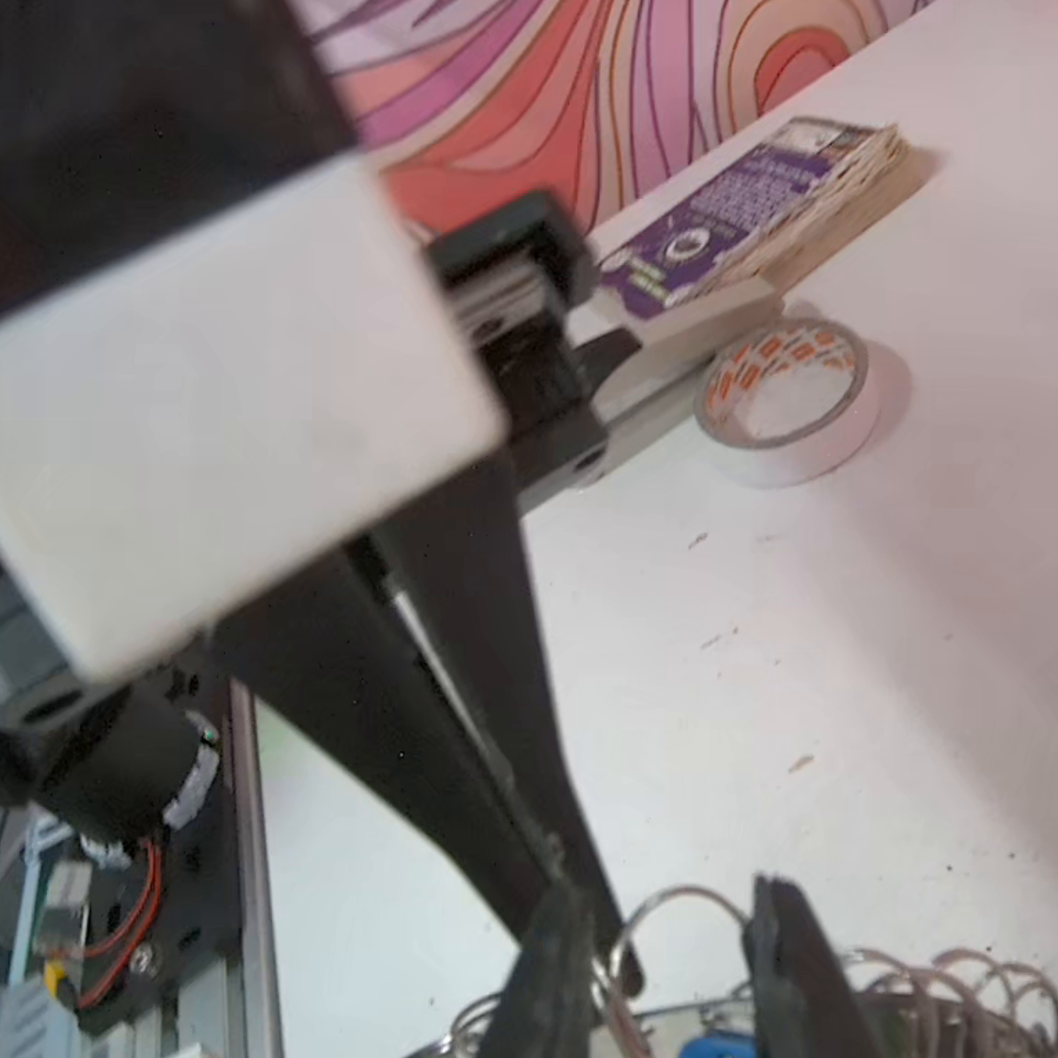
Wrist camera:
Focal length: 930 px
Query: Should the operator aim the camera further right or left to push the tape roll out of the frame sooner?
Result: Left.
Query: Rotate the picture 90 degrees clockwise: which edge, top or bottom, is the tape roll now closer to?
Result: Bottom.
